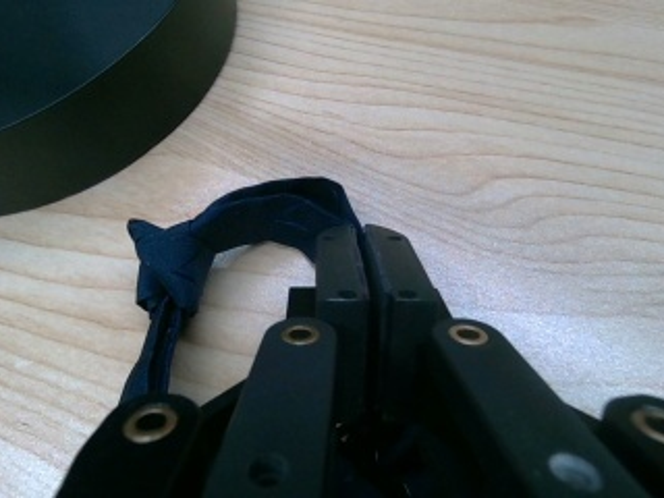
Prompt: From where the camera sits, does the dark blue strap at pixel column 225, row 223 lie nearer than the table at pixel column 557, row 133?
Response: Yes

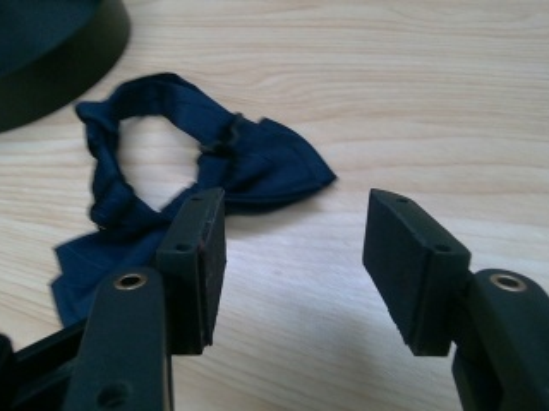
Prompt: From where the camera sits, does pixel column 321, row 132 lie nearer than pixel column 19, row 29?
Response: Yes

